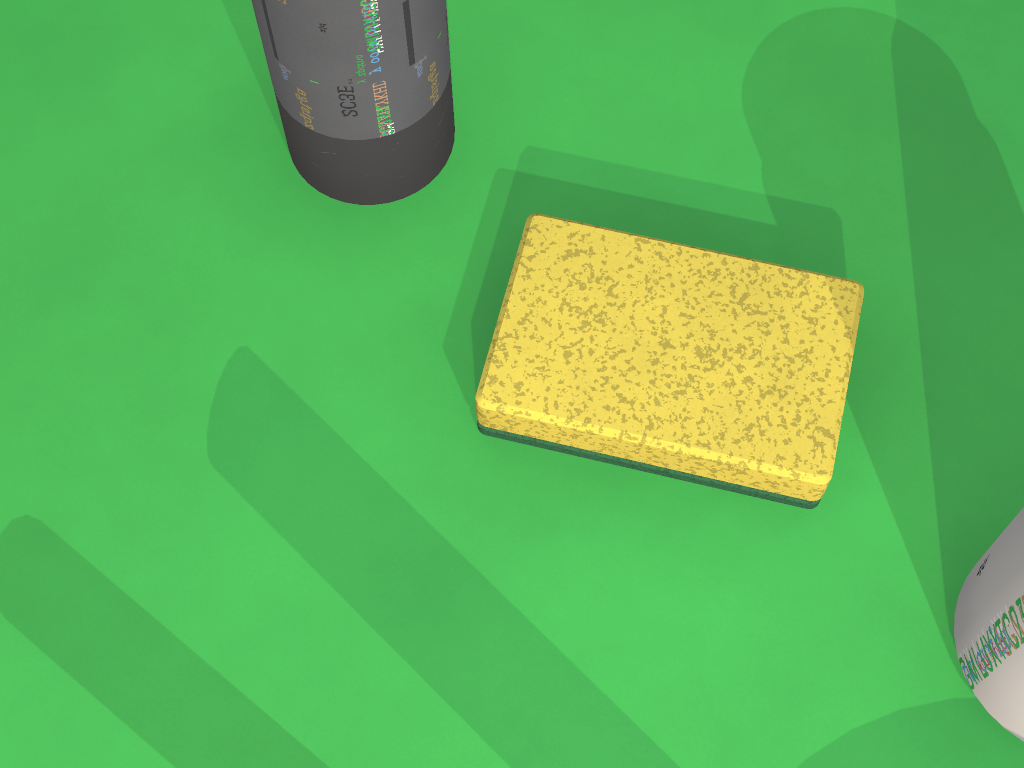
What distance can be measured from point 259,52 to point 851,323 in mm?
239

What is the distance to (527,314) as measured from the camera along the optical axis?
1.601ft

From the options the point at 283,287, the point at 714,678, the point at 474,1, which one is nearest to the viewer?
the point at 714,678

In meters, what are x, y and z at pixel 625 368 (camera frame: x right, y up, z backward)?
(0.036, 0.005, -0.480)

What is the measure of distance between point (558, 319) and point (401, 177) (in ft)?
0.267

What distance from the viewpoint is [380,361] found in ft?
1.668

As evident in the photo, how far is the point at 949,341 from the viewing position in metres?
0.510

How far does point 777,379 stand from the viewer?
478 mm

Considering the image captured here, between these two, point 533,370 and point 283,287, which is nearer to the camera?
point 533,370

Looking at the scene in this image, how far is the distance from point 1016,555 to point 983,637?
0.040m

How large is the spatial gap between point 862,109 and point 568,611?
0.216m

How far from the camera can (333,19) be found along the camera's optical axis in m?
0.443

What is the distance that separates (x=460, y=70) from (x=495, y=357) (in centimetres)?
13.2

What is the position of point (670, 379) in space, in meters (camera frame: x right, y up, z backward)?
(0.050, 0.001, -0.478)

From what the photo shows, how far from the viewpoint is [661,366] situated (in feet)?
1.574

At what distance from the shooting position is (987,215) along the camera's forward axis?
531 mm

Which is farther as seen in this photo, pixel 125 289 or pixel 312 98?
pixel 125 289

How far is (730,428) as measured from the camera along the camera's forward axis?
471mm

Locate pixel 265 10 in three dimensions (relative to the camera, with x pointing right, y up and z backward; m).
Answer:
(-0.073, 0.111, -0.454)

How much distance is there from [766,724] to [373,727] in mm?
117

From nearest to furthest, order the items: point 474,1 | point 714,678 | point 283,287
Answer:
point 714,678 < point 283,287 < point 474,1

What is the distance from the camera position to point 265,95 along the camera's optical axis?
0.555 metres
